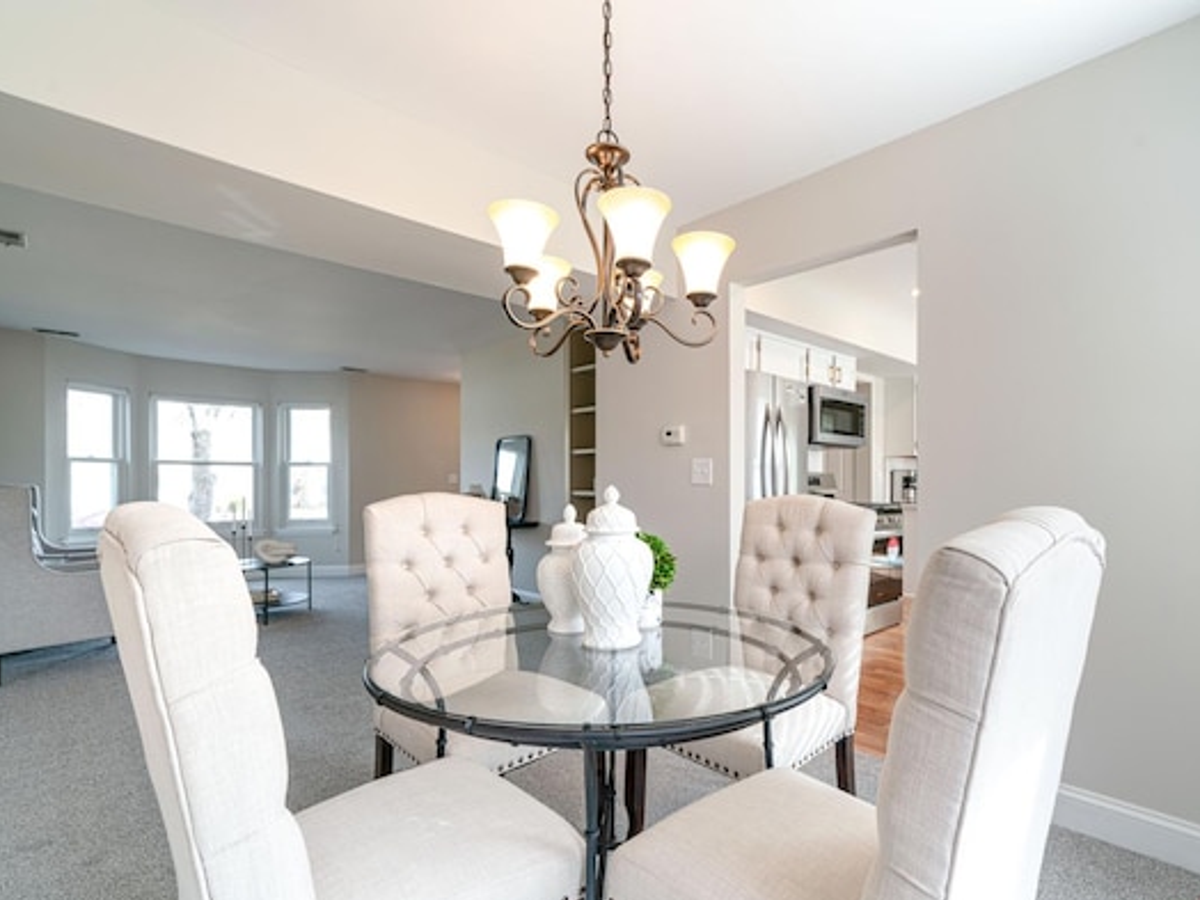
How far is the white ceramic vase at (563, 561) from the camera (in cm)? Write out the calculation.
Opposite edges: (567, 504), (564, 635)
True size ≈ 37.5 cm
Size in pixels = √((567 - 564)² + (635 - 504)²) = 131 px
Focal length ≈ 620 px
Depth = focal length · true size / size in pixels = 620 · 37.5 / 131 = 177.5 cm
